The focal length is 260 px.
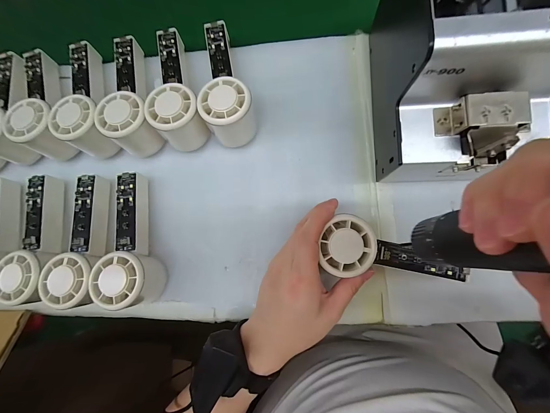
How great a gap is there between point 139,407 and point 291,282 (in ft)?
1.40

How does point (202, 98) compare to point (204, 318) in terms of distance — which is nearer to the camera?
point (202, 98)

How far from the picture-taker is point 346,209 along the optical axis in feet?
0.98

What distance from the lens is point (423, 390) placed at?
26.6 cm

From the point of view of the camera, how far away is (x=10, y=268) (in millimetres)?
278

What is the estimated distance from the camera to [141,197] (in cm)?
31.1

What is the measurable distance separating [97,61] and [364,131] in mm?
366

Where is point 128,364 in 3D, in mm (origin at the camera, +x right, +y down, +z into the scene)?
(-238, 256, 422)

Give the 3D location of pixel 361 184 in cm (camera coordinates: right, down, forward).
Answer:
(9.9, -2.5, 29.8)

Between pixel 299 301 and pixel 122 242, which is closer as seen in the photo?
pixel 299 301

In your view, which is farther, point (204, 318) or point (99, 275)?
point (204, 318)

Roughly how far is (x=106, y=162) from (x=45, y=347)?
237 mm

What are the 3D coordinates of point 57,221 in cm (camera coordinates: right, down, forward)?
(-27.3, 1.9, 32.7)

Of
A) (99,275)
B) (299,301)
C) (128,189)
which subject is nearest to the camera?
(299,301)

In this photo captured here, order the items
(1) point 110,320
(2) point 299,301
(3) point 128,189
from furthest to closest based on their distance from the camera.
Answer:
(1) point 110,320 → (3) point 128,189 → (2) point 299,301

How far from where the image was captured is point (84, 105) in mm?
294

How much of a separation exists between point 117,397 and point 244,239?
350mm

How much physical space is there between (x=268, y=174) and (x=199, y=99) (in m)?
0.11

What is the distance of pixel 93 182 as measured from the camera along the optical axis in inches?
12.37

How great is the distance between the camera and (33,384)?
301mm

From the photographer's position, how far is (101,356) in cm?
37.2

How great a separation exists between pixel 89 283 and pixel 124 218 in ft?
0.24

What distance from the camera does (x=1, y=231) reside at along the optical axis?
0.32m
